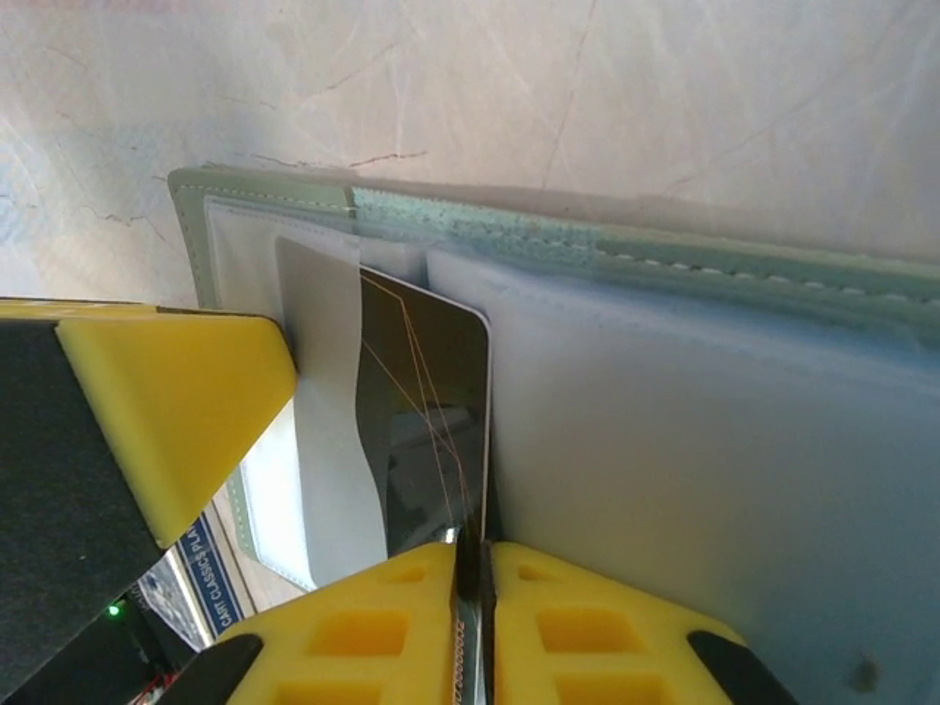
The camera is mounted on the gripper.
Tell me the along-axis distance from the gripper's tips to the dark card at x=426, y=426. About 10 millimetres
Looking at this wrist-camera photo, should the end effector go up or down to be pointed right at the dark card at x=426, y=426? Up
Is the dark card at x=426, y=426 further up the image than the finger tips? Yes
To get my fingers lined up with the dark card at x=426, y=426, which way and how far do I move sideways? 7 millimetres left
